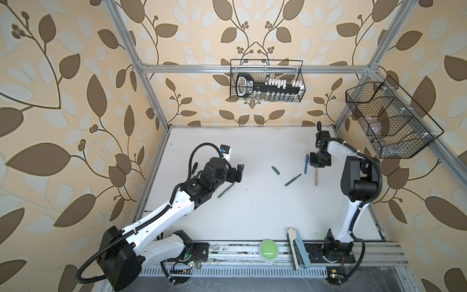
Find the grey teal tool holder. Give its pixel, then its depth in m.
(299, 256), 0.721 m
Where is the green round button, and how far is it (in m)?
(268, 251), 0.733 m
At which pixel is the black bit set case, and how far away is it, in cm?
(270, 89), 84.6 cm
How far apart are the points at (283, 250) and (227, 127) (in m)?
0.79
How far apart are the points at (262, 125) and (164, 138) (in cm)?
68.2
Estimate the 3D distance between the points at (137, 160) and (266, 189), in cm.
69.6
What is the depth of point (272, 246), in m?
0.76
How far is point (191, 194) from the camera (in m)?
0.54
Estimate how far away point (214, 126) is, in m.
1.25
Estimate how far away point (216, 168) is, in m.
0.57
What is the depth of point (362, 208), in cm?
56.1
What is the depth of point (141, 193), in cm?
97.8
